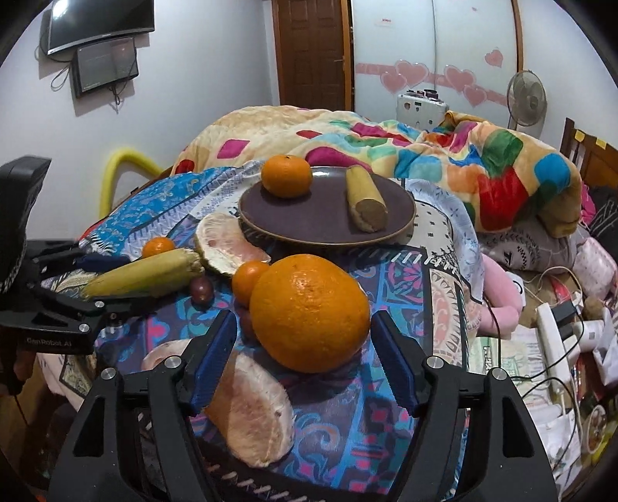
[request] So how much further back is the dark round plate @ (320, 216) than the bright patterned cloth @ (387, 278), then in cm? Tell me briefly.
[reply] Just about 6.5 cm.
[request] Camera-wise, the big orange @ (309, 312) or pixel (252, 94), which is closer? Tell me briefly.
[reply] It's the big orange @ (309, 312).
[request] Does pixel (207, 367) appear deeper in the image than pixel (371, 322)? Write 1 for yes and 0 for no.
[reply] 0
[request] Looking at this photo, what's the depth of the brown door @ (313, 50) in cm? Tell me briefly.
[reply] 189.4 cm from the camera.
